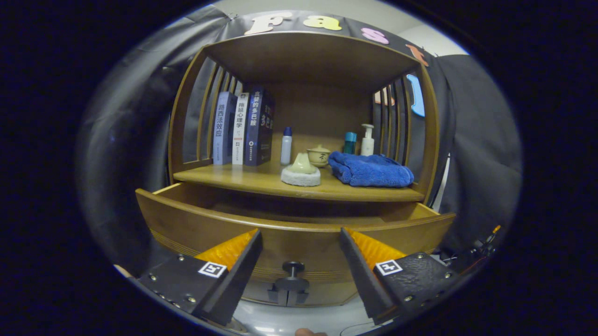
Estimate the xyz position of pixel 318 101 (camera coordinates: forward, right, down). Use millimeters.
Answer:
(529, 59, -321)

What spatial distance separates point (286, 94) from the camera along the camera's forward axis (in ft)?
1.710

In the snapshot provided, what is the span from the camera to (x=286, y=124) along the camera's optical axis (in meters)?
0.553

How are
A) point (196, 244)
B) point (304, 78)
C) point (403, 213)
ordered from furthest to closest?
1. point (304, 78)
2. point (403, 213)
3. point (196, 244)

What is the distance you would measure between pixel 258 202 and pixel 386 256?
1.289ft

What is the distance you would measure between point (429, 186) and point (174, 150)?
1.749ft

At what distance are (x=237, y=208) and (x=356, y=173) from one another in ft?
1.018

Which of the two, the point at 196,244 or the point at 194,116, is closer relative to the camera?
the point at 196,244

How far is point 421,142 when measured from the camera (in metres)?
0.582

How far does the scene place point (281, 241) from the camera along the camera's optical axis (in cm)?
14.4

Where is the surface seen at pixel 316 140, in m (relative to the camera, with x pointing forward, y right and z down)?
(0.566, 0.049, -0.148)

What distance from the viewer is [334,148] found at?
0.573 meters

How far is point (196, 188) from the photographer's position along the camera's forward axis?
0.294 meters

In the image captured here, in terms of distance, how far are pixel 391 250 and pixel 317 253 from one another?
0.278 ft

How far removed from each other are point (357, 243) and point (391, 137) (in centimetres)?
42.1

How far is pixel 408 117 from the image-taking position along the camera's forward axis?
298mm

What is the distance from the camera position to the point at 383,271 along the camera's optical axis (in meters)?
0.060

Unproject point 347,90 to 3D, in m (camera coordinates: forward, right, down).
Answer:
(0.512, 0.178, -0.387)

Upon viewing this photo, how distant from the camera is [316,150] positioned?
1.510ft

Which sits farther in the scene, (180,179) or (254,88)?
(254,88)

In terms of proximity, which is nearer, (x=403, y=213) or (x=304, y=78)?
(x=403, y=213)

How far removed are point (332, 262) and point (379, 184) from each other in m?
0.200

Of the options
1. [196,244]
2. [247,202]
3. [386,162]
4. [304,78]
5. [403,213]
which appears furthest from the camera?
[304,78]
